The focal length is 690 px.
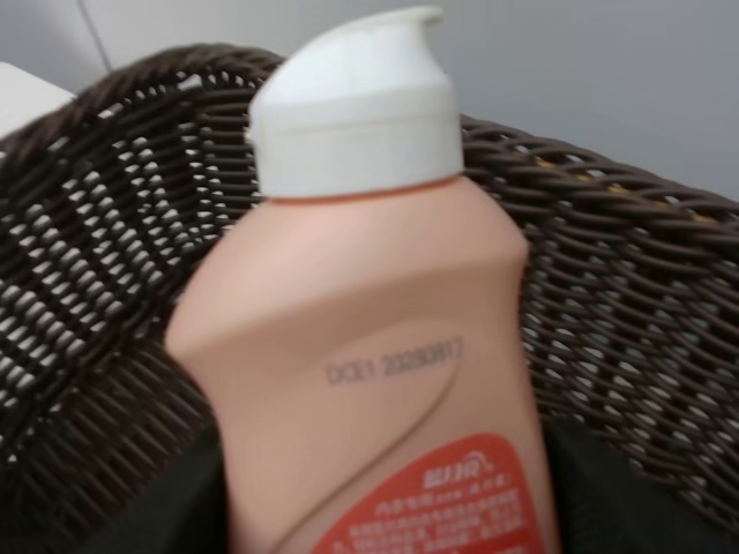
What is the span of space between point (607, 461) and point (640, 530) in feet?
0.046

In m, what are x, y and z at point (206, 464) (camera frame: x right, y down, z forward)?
(-0.024, 0.027, 0.105)

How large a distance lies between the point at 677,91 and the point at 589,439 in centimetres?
23.9

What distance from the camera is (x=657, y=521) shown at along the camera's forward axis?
0.084 meters

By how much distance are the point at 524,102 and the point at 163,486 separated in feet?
0.931

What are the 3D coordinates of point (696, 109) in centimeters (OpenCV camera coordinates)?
(14.0, -7.3, 29.8)

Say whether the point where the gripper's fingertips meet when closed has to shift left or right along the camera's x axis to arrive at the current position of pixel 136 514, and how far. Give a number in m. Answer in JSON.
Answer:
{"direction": "left", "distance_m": 0.034}

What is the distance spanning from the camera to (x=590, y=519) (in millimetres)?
102

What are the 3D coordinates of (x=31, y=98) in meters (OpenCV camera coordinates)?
(-0.198, -0.108, 0.415)

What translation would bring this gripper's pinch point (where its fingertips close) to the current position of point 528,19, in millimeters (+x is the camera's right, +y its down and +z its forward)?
(66, -145, 187)

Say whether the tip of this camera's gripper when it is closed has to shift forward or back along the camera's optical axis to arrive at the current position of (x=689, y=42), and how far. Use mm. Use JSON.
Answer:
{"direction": "forward", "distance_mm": 162}

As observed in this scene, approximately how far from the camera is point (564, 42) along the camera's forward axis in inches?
12.06

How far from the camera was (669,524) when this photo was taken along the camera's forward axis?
83 millimetres

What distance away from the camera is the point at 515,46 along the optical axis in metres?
0.318

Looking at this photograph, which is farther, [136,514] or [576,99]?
[576,99]

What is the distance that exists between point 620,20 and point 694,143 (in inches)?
2.55

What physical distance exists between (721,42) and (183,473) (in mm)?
270

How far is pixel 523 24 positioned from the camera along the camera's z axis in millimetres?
310

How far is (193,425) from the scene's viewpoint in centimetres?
26.7

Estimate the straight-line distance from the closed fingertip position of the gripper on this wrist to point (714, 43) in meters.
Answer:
0.241

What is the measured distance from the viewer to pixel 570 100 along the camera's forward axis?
32.3cm

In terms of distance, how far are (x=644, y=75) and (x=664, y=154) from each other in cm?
3.9

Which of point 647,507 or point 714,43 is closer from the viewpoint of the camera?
point 647,507

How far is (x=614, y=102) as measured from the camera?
314 millimetres
